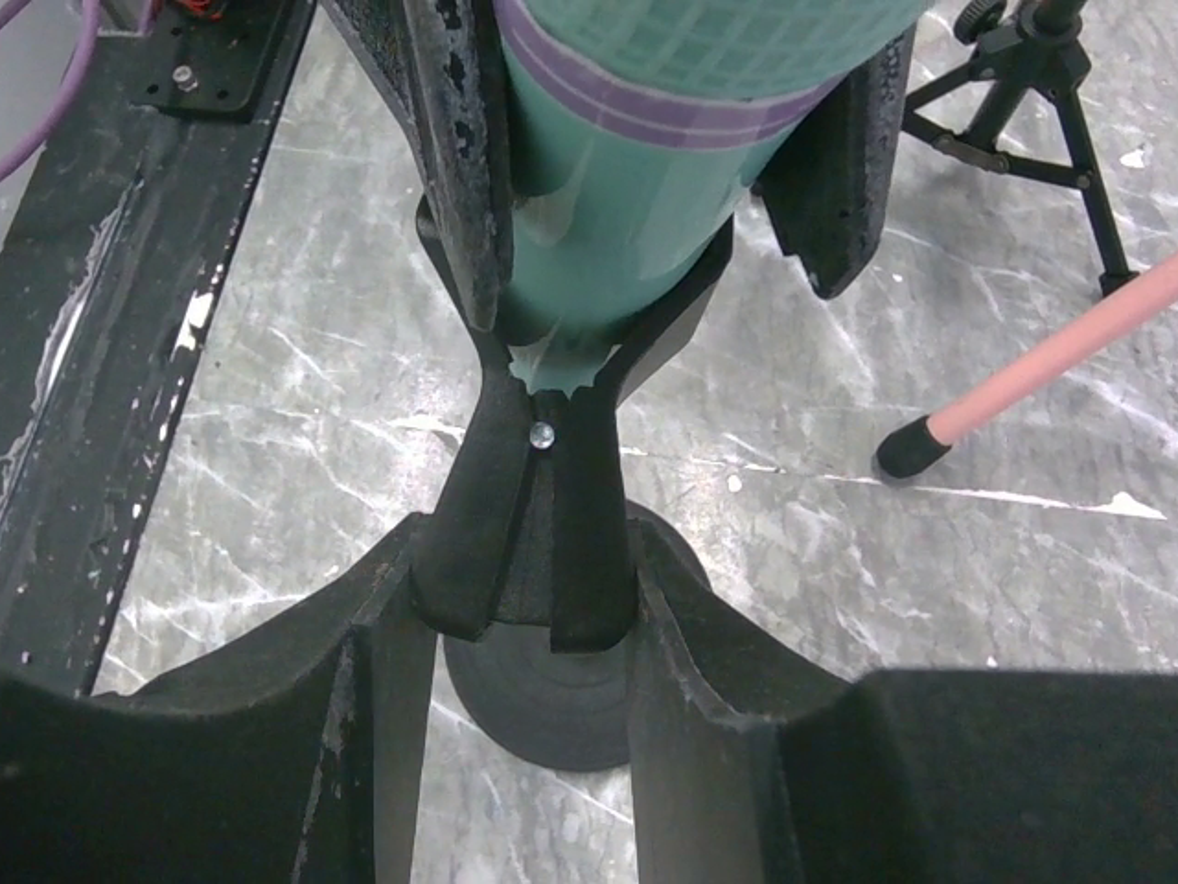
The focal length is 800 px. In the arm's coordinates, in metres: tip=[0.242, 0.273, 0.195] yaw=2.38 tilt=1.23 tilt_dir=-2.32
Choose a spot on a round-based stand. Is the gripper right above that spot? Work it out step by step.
Round-based stand: pixel (543, 698)
Where the gripper would land: (530, 538)
Gap right in the picture ≈ -0.013 m
Gap up in the picture ≈ -0.020 m
Picture right, in the arm's axes = (cos(yaw), sin(yaw)) = (cos(2.38), sin(2.38)) = (-0.724, 0.690)
Picture up, in the arm's axes = (-sin(yaw), cos(yaw)) = (-0.690, -0.724)
Move = gap right * picture right + gap up * picture up = -0.013 * (-0.724, 0.690) + (-0.020) * (-0.690, -0.724) = (0.023, 0.006) m
New position = tip + move = (0.242, 0.273) + (0.023, 0.006) = (0.265, 0.279) m
Length of the move = sqrt(0.023^2 + 0.006^2) = 0.024 m
Lined up (within 0.02 m)? 0.024 >= 0.02, so no
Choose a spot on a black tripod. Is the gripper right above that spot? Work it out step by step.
Black tripod: pixel (1031, 56)
Where the gripper would land: (530, 538)
Gap right in the picture ≈ 0.185 m
Gap up in the picture ≈ 0.215 m
Picture right, in the arm's axes = (cos(yaw), sin(yaw)) = (cos(2.38), sin(2.38)) = (-0.724, 0.690)
Picture up, in the arm's axes = (-sin(yaw), cos(yaw)) = (-0.690, -0.724)
Move = gap right * picture right + gap up * picture up = 0.185 * (-0.724, 0.690) + 0.215 * (-0.690, -0.724) = (-0.282, -0.028) m
New position = tip + move = (0.242, 0.273) + (-0.282, -0.028) = (-0.040, 0.245) m
Length of the move = sqrt((-0.282)^2 + (-0.028)^2) = 0.283 m
Lined up (within 0.02 m)? 0.283 >= 0.02, so no
